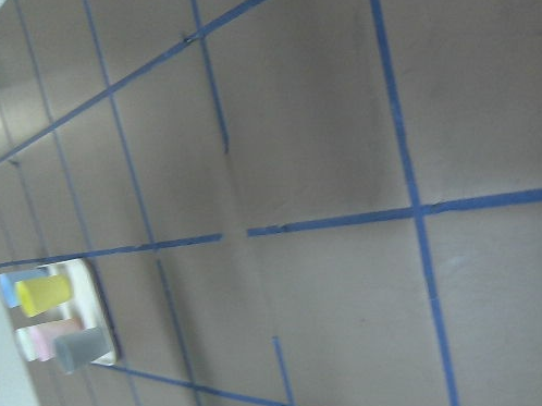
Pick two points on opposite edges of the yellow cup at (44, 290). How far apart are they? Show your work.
Real size ~ 6.4 cm
Edge pixels: (40, 278), (50, 308)
Size in the image = sqrt((50 - 40)**2 + (308 - 278)**2) = 32 px
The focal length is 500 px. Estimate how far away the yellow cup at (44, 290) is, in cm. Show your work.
Depth = focal length * real size / size in the image = 500 * 6.4 / 32 = 100.0 cm
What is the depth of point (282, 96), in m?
0.53
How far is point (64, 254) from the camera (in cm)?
103.6
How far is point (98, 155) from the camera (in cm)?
82.7
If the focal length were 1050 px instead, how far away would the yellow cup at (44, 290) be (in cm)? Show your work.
Depth = focal length * real size / size in the image = 1050 * 6.4 / 32 = 210.0 cm
